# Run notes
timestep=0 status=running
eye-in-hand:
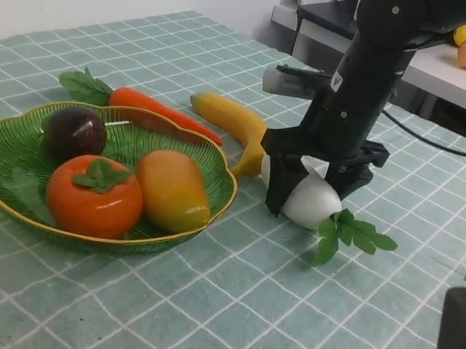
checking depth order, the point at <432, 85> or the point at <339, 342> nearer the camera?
point at <339, 342>
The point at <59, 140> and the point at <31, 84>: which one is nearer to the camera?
point at <59, 140>
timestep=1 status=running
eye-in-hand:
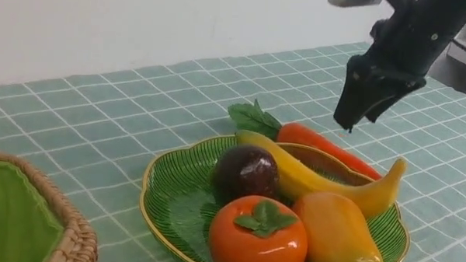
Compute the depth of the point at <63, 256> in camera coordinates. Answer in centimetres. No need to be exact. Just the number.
41
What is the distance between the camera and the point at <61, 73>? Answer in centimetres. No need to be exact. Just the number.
90
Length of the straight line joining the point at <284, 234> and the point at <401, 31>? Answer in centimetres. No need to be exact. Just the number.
21
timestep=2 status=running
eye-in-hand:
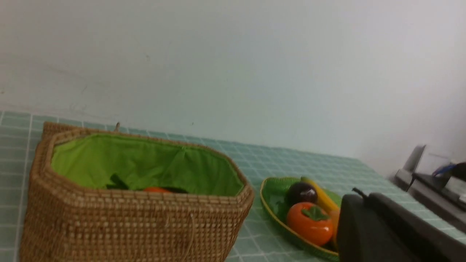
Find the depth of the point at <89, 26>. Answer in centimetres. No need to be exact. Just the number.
64
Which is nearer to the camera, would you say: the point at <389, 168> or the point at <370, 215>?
point at <370, 215>
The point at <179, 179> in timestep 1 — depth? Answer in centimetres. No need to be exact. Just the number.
69
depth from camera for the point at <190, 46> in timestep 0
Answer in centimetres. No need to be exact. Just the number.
116
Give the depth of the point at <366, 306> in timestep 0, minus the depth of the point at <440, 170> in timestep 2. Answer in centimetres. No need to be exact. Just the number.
-88
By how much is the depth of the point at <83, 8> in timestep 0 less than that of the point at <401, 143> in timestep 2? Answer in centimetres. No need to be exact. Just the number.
28
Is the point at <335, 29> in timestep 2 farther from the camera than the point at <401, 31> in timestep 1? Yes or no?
yes
